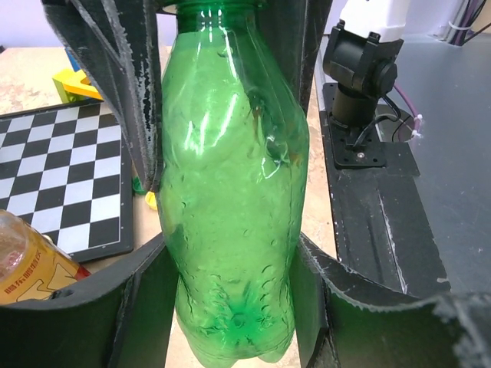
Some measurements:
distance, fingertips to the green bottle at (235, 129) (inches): 3
